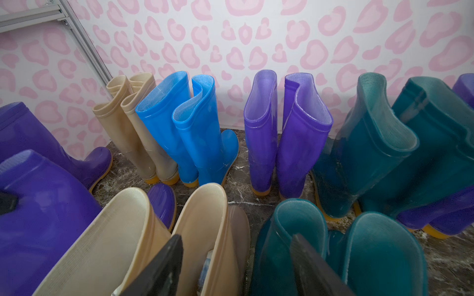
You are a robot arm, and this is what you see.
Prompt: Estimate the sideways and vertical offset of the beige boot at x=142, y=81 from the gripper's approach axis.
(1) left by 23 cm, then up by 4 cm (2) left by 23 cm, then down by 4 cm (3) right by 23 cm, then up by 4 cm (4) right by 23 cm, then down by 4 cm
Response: 1

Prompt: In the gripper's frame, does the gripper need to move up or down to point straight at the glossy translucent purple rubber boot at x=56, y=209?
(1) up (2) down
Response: 2

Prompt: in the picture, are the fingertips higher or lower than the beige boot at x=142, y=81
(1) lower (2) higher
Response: 1

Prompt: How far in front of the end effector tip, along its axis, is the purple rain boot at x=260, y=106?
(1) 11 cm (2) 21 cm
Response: 2

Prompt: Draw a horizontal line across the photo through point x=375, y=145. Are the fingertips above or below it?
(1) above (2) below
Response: 2

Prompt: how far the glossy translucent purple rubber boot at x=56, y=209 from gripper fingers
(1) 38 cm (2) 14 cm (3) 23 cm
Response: 3

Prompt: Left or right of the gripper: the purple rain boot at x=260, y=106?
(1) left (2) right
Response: 2

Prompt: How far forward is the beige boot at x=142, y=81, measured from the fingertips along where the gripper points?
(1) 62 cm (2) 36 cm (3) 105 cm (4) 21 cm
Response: 2

